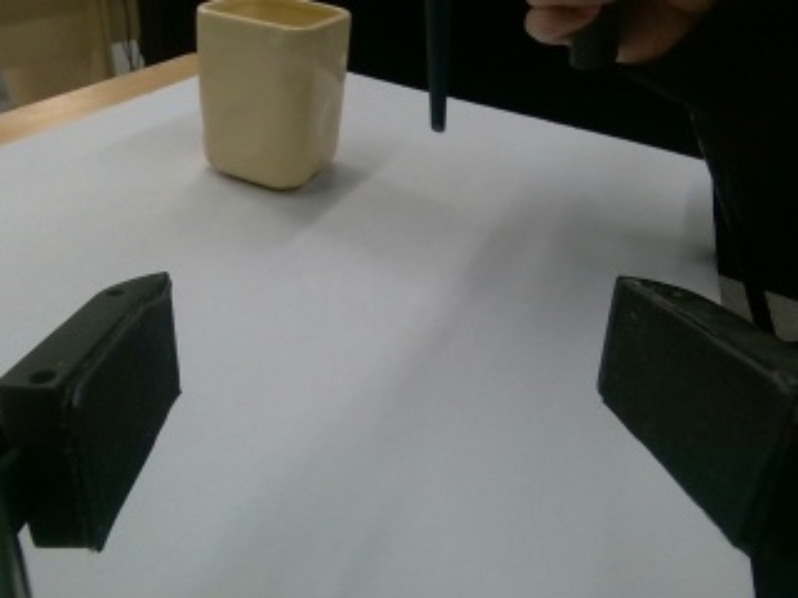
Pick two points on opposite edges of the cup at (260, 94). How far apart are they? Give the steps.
Actual span ≈ 9.6 cm
Endpoints: (200, 94), (342, 94)
Span in pixels = 342 − 200 = 142 px
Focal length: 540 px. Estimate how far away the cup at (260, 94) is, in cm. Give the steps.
Depth = focal length × actual span ÷ span in pixels = 540 × 9.6 ÷ 142 = 36.5 cm
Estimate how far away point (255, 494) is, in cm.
20.7
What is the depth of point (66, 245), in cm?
31.7
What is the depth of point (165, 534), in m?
0.19
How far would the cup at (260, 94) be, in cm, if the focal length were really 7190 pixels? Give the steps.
Depth = focal length × actual span ÷ span in pixels = 7190 × 9.6 ÷ 142 = 486.1 cm
